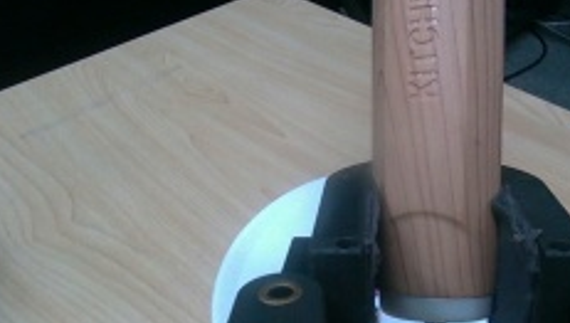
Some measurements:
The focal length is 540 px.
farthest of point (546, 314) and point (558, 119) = Point (558, 119).
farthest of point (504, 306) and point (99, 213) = Point (99, 213).
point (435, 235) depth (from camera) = 0.088 metres.
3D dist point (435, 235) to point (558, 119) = 0.414 metres.
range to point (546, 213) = 0.080 metres.
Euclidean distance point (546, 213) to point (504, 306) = 0.017 metres.
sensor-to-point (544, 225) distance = 0.077 metres.
